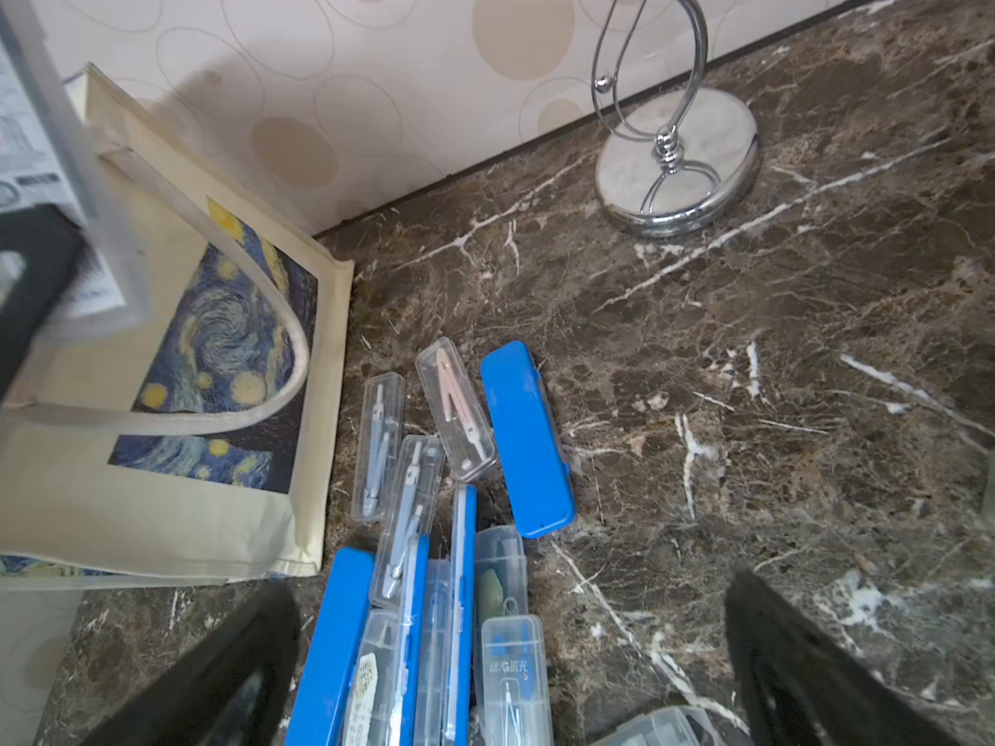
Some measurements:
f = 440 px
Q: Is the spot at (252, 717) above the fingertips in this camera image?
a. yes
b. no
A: b. no
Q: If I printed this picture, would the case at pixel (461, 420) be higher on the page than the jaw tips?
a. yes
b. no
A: a. yes
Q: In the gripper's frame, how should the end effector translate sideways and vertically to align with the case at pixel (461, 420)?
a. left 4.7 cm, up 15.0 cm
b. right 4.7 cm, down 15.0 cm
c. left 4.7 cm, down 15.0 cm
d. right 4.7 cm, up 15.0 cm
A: c. left 4.7 cm, down 15.0 cm
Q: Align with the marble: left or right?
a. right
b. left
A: a. right
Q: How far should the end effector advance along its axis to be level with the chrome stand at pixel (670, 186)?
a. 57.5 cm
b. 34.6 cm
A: b. 34.6 cm
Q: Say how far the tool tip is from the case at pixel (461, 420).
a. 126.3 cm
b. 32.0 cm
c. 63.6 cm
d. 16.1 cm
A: b. 32.0 cm
